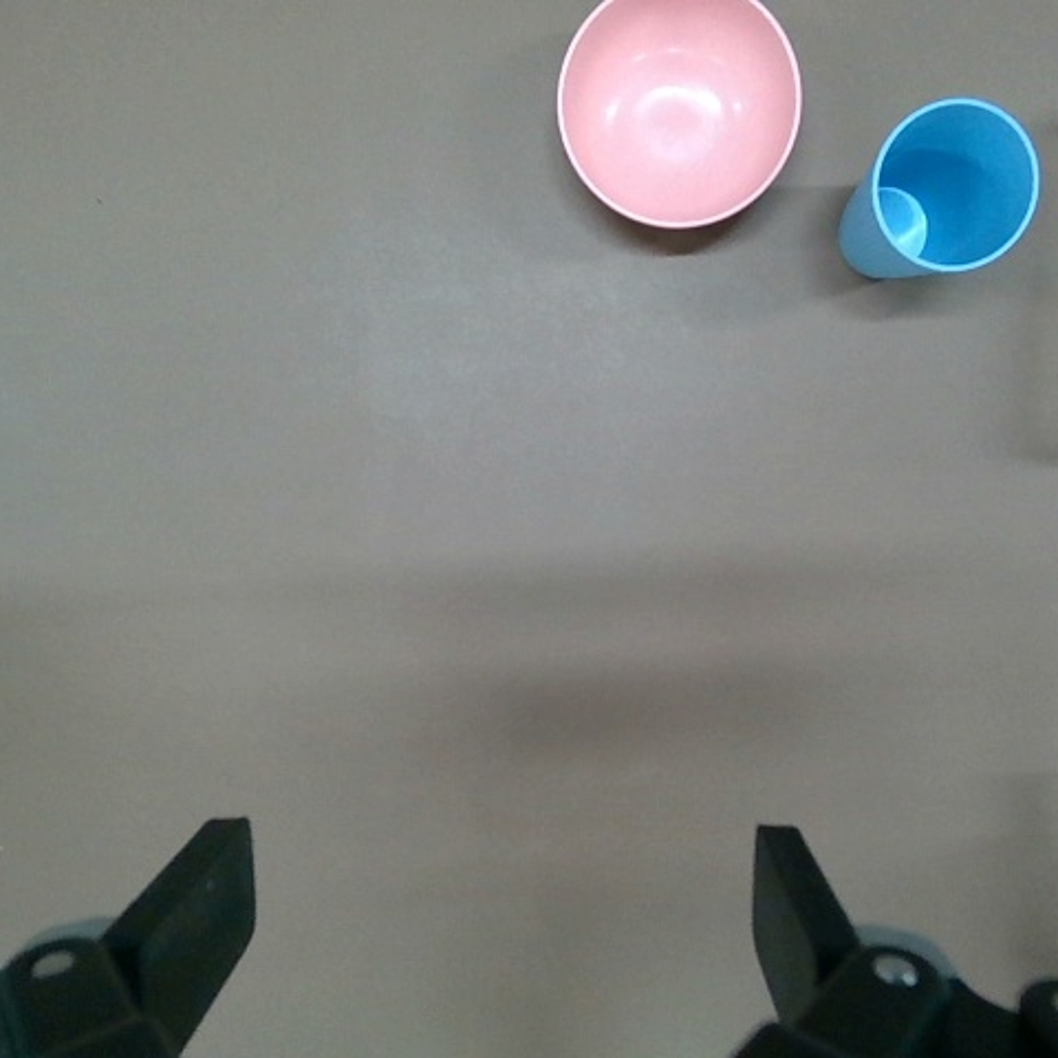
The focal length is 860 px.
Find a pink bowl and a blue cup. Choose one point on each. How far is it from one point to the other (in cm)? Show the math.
Pink bowl: pixel (677, 89), depth ≈ 50.7 cm
Blue cup: pixel (946, 199), depth ≈ 49.4 cm
Offset across the image ≈ 17.1 cm
Depth offset = 50.7 - 49.4 = 1.3 cm
Straight-line distance = √(offset across the image² + depth offset²) = √(17.1² + 1.3²) = 17.1 cm
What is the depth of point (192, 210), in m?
0.536
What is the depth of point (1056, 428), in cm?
54.1
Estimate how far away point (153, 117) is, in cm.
52.9
